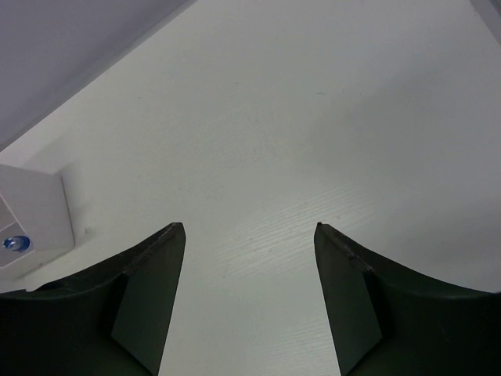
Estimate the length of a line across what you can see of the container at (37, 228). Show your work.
Physical span ≈ 17.8 cm
Edges: (37, 171), (37, 268)
Span in pixels = 268 - 171 = 97 px
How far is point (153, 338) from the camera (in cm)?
10.4
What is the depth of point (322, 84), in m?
0.38
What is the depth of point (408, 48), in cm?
34.6
